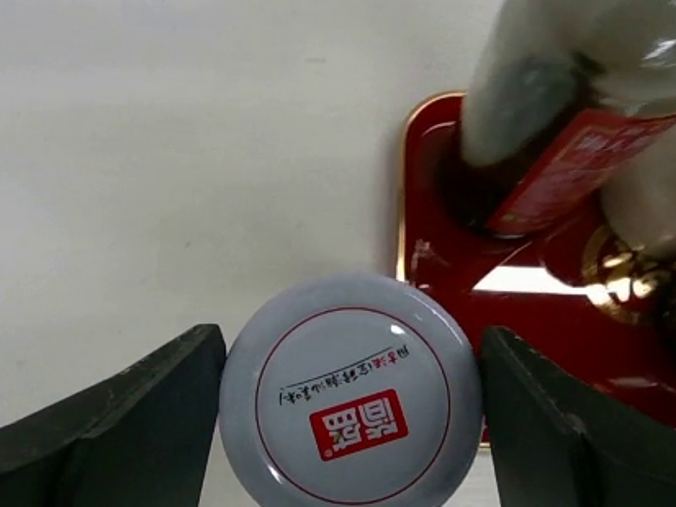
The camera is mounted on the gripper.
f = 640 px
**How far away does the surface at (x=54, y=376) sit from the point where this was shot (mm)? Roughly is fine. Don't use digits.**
Three hundred two millimetres

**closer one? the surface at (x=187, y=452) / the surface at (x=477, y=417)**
The surface at (x=187, y=452)

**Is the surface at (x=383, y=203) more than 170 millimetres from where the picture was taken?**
Yes

